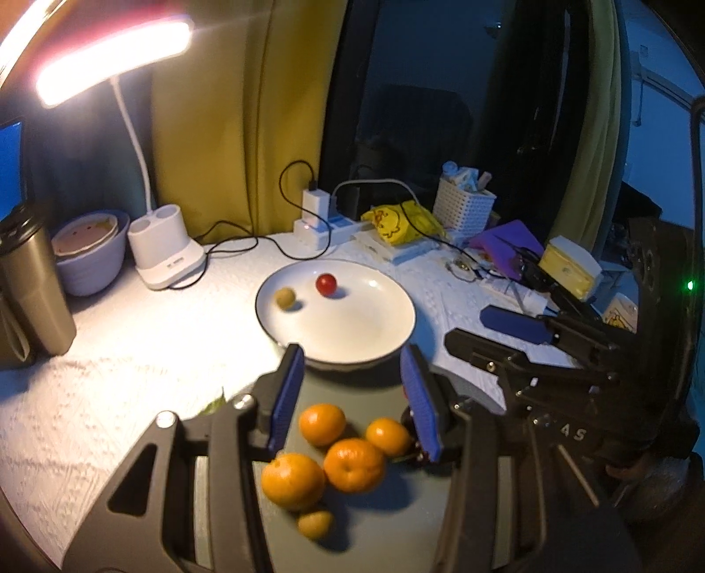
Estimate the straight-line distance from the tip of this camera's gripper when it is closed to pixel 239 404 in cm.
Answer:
6.6

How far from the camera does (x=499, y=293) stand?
397 millimetres

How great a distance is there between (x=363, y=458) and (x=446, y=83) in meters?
0.767

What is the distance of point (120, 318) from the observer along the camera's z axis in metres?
0.241

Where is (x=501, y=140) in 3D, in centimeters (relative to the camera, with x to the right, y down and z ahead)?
(57.2, -54.4, 79.9)

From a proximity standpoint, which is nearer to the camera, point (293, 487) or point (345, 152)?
point (293, 487)

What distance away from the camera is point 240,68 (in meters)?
0.235

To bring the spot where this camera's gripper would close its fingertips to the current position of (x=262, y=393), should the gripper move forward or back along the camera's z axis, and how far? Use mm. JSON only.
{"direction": "back", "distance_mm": 48}

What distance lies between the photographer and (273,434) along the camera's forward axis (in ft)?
0.226

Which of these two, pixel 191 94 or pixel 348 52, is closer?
pixel 191 94

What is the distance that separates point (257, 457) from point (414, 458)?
17.4 centimetres

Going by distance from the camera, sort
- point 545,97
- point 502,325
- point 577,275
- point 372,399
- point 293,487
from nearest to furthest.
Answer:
point 293,487 → point 502,325 → point 372,399 → point 577,275 → point 545,97

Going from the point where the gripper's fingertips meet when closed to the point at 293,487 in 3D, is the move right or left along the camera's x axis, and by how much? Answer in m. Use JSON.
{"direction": "left", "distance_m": 0.035}

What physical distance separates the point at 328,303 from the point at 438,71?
61.5 cm

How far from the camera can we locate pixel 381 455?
160 mm

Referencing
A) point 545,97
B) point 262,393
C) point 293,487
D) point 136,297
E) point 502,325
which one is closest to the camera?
point 262,393

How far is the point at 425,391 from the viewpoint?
0.084 meters

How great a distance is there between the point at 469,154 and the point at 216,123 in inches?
29.65

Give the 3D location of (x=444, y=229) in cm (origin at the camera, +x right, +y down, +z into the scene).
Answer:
(18.4, -10.7, 49.8)

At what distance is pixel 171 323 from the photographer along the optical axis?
26.1cm

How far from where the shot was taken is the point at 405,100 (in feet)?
1.622

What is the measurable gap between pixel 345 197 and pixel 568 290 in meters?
0.447

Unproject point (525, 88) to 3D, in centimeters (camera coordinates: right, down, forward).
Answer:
(65.8, -73.9, 65.2)

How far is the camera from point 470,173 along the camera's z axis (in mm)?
476

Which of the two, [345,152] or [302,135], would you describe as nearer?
[302,135]

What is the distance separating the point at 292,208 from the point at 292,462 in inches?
15.46

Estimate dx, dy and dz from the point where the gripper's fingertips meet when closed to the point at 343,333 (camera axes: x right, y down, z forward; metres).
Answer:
(-0.008, 0.019, 0.162)
